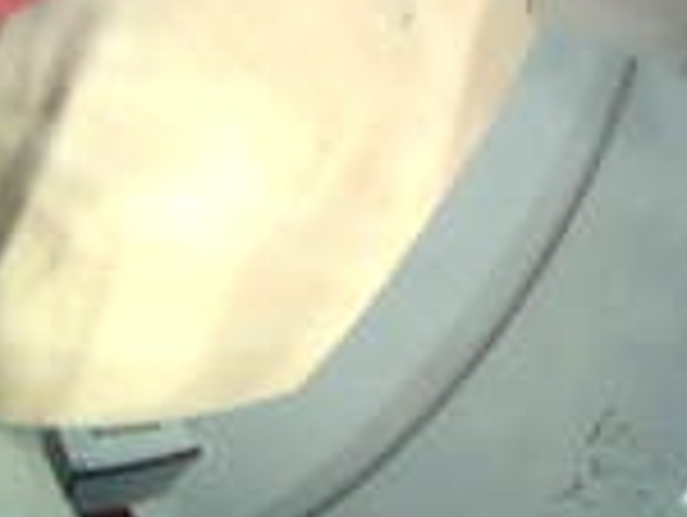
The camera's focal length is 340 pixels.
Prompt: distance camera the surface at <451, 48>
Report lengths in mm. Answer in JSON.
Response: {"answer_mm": 217}

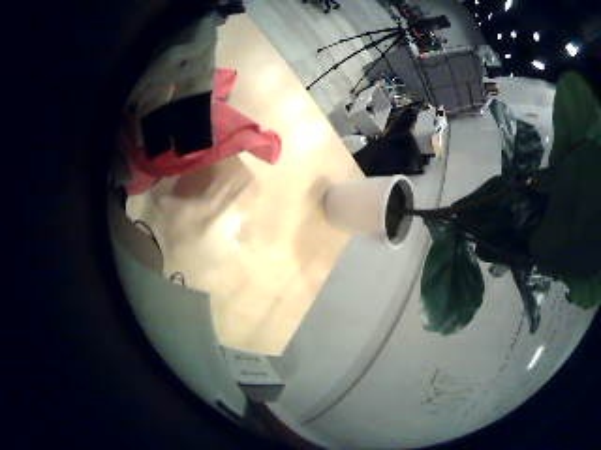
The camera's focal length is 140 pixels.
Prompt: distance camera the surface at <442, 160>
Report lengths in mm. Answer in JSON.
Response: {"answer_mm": 1156}

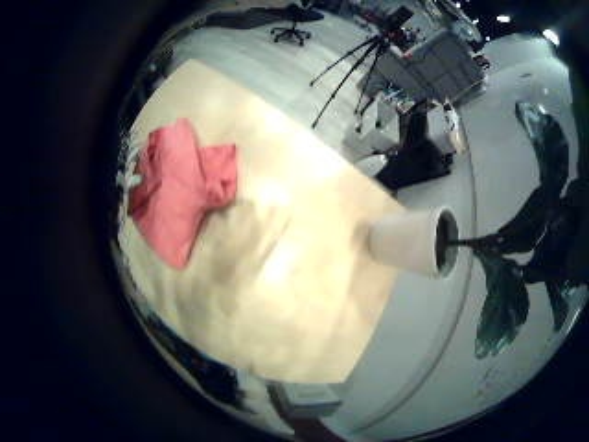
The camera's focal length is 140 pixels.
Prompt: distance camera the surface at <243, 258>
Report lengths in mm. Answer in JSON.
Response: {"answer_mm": 234}

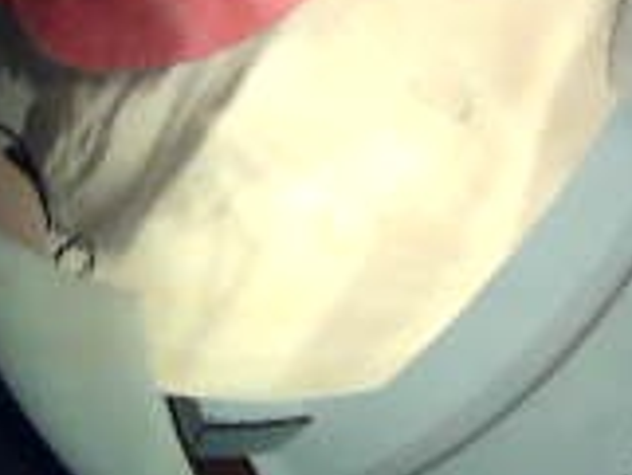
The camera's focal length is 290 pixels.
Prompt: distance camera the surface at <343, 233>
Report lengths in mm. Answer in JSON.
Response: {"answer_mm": 200}

